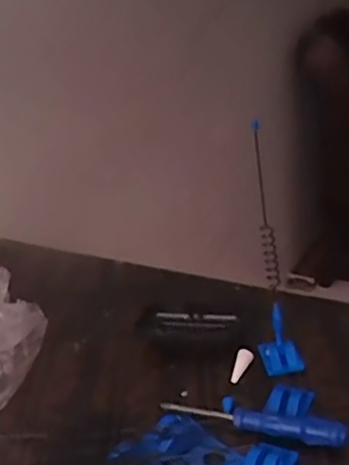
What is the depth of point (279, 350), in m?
0.51
